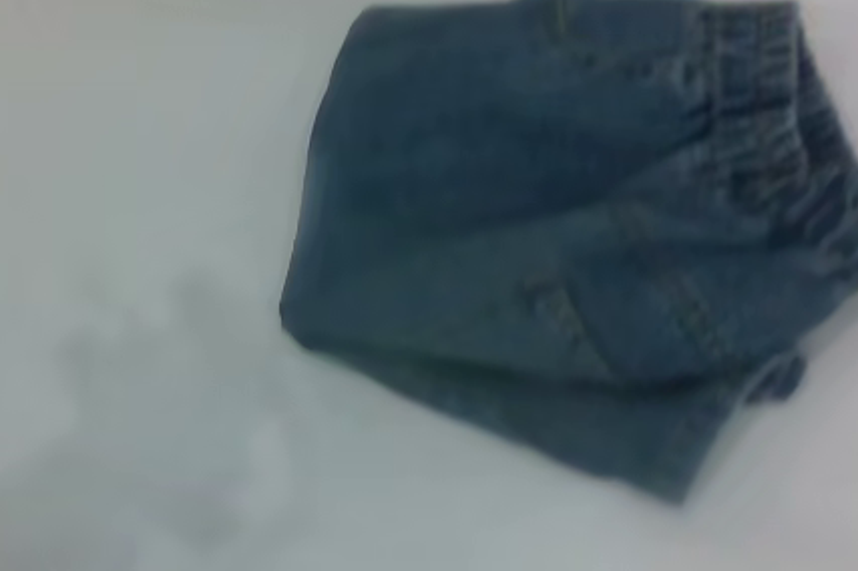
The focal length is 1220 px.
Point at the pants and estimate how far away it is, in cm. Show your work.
Position in the image: (565, 260)
Edges: (320, 103), (851, 296)
Size in pixels = sqrt((851 - 320)^2 + (296 - 103)^2) = 565 px
Actual size ≈ 30.4 cm
Distance from the camera = focal length * actual size / size in pixels = 1220 * 30.4 / 565 = 65.6 cm
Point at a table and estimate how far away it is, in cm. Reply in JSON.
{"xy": [25, 220], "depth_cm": 78.2}
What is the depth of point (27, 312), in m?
0.755
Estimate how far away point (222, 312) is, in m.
0.708
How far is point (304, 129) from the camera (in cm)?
73.6
